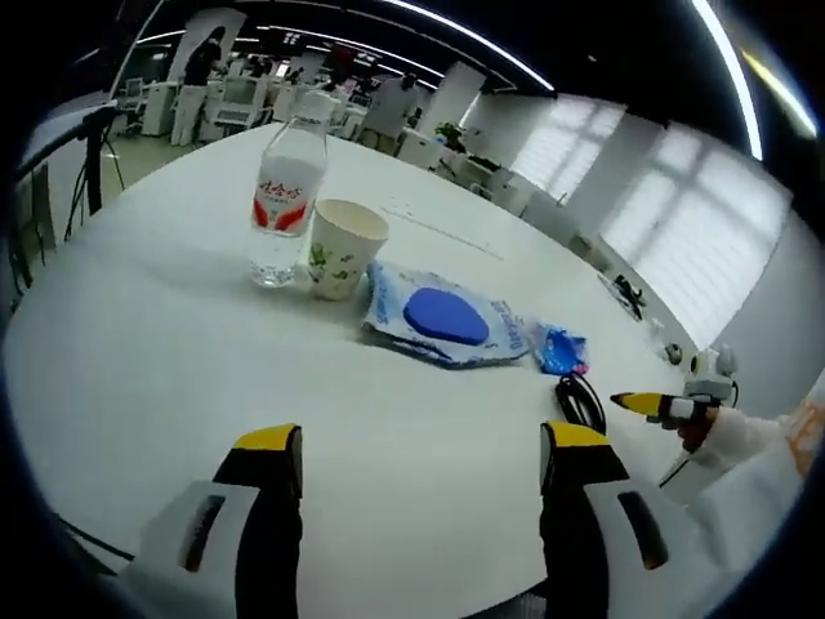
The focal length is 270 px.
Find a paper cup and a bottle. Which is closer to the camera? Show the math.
Paper cup: at (348, 237), depth ≈ 21.3 cm
Bottle: at (293, 164), depth ≈ 16.5 cm
Depths: 16.5 < 21.3
Answer: bottle
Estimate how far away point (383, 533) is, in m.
0.131
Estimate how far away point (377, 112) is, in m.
2.317
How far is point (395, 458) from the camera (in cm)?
17.8
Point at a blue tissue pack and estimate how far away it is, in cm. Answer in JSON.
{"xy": [428, 316], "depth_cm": 29.7}
